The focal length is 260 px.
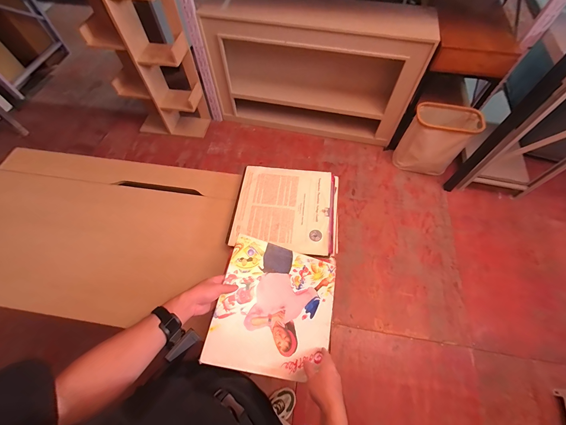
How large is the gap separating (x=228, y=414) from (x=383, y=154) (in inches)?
79.90

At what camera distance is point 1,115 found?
1.854m

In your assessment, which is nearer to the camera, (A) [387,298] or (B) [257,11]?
(A) [387,298]

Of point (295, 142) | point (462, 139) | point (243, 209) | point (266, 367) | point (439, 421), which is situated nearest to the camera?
point (266, 367)

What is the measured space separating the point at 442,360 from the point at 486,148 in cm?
121.9

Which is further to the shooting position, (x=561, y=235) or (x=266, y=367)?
(x=561, y=235)

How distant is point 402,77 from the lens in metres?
1.610

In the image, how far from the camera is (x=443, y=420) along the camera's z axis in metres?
1.227

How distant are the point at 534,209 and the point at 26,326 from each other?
3.351 m

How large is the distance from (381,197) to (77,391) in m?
1.818

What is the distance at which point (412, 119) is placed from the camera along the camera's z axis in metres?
1.763

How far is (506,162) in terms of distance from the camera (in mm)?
1595

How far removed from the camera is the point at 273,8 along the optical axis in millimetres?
1815

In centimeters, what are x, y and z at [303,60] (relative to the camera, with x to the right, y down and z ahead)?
(14.9, -111.6, 189.0)

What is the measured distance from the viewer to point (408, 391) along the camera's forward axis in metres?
1.300

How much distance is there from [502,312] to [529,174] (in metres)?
0.909

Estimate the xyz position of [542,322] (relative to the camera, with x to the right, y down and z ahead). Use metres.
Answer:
(1.392, 0.591, 1.376)

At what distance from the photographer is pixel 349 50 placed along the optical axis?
1688 mm

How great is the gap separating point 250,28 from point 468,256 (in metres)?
2.064

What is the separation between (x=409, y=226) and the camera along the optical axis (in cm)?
173.4

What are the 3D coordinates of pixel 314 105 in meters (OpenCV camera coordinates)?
(0.255, -0.867, 2.085)

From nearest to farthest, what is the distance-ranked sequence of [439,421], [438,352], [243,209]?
[243,209] → [439,421] → [438,352]
